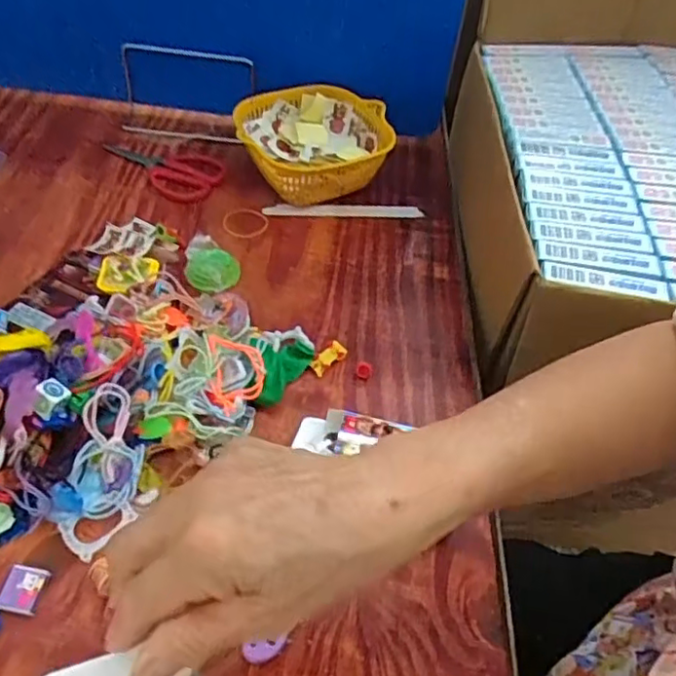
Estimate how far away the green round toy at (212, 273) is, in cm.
56.5
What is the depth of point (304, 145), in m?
0.628
